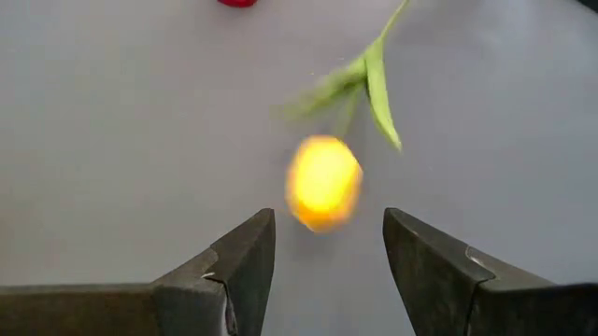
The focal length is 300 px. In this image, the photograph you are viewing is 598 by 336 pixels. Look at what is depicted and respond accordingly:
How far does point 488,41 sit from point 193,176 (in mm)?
405

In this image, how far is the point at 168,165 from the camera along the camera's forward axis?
0.720 ft

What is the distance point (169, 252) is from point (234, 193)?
58 mm

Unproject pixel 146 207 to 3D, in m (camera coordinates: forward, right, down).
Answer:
(0.203, -0.105, 0.025)

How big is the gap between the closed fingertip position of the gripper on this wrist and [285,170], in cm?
13.6

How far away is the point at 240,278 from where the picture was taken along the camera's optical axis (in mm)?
66

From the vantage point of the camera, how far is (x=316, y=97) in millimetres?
281

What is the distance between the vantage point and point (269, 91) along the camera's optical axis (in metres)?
0.270

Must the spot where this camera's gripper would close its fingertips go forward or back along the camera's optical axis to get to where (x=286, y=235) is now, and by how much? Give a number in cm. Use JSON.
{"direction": "forward", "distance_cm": 11.0}

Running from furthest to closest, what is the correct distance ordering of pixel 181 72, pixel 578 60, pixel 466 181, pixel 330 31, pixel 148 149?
pixel 578 60, pixel 330 31, pixel 466 181, pixel 181 72, pixel 148 149

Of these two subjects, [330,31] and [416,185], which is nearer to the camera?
[416,185]

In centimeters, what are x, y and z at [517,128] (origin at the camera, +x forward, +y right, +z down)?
(33.5, 24.0, -4.8)

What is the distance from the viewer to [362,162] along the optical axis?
263mm

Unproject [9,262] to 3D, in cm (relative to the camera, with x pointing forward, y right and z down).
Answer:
(17.2, -16.8, 5.3)

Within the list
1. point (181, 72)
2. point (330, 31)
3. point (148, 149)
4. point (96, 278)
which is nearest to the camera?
point (96, 278)

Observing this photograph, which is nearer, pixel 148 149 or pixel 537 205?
pixel 148 149

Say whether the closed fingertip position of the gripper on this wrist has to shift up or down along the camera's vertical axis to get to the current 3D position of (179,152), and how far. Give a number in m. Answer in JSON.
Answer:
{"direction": "up", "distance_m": 0.033}

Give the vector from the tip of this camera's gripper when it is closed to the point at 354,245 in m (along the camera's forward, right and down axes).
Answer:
(0.121, 0.030, 0.037)

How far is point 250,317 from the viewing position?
75 millimetres

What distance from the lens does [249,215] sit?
8.64 inches

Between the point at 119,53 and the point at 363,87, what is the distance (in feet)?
0.723

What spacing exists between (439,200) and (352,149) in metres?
0.089

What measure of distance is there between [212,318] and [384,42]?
1.150 ft

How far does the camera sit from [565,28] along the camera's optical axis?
459 mm

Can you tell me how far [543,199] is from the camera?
0.300 metres

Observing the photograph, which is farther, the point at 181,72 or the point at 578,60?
the point at 578,60

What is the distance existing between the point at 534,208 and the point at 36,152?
41.7cm
